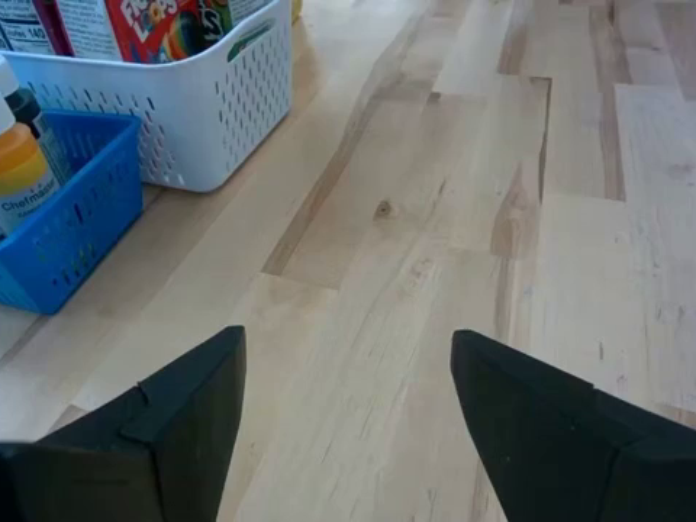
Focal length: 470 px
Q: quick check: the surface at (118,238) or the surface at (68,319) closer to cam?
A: surface at (68,319)
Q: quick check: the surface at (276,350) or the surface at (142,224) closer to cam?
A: surface at (276,350)
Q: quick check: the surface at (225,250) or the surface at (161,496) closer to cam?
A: surface at (161,496)
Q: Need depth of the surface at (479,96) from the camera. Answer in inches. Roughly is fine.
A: 15
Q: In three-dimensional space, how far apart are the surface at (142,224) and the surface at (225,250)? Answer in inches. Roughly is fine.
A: 2
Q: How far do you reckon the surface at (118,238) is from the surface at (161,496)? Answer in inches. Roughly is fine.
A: 9
